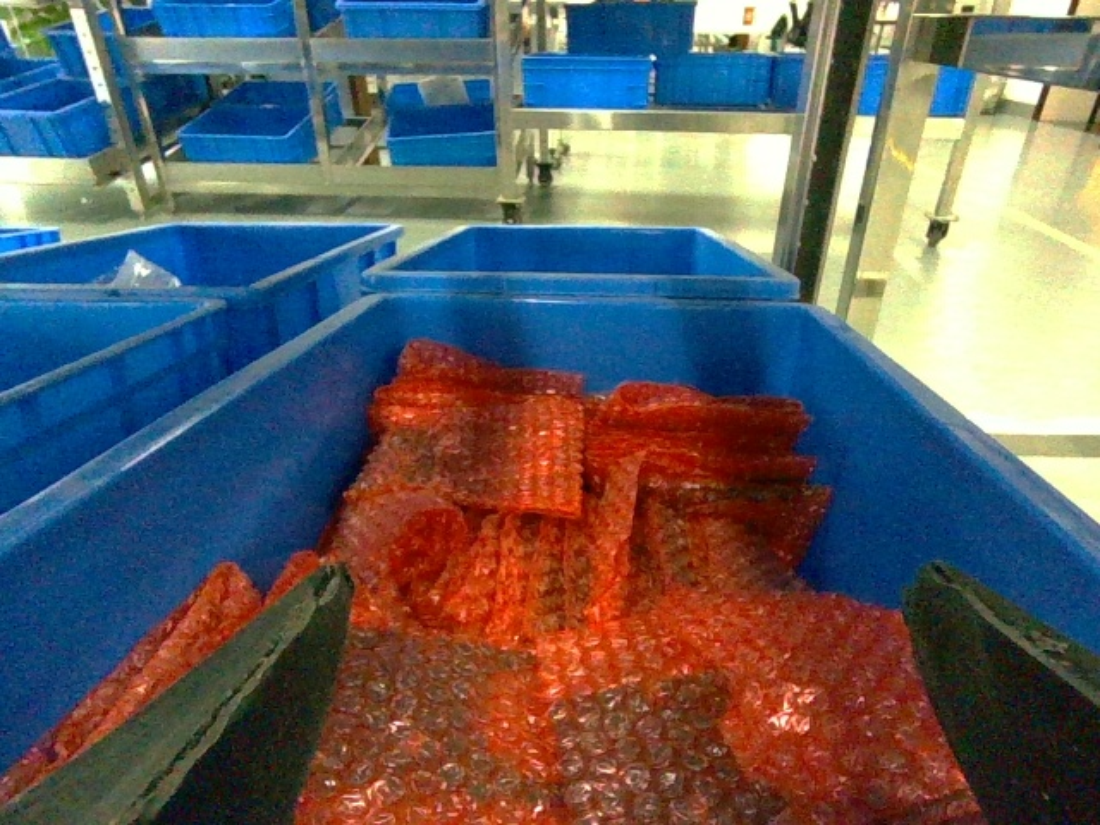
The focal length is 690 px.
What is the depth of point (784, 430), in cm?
45.6
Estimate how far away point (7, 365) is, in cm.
55.5
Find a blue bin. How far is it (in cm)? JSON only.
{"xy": [655, 262], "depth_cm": 97.8}
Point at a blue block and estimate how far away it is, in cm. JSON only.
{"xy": [93, 368], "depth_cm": 38.8}
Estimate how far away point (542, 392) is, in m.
0.510
